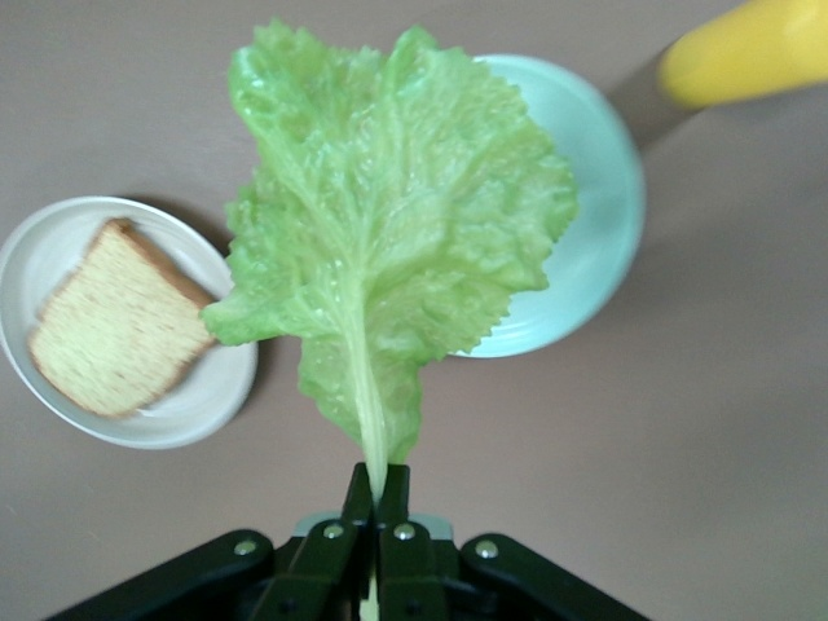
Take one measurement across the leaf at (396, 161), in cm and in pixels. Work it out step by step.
Actual span ≈ 11.2 cm
Edges: (256, 339), (476, 61)
Apparent span = √((476 - 256)² + (339 - 61)²) = 355 px
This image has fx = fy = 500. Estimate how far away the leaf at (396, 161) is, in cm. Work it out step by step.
Depth = focal length · actual span / apparent span = 500 · 11.2 / 355 = 15.8 cm
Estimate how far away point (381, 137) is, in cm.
15.1
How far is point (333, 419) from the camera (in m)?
0.158
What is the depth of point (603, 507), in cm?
42.8
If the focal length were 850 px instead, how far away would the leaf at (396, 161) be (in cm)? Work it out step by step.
Depth = focal length · actual span / apparent span = 850 · 11.2 / 355 = 26.8 cm
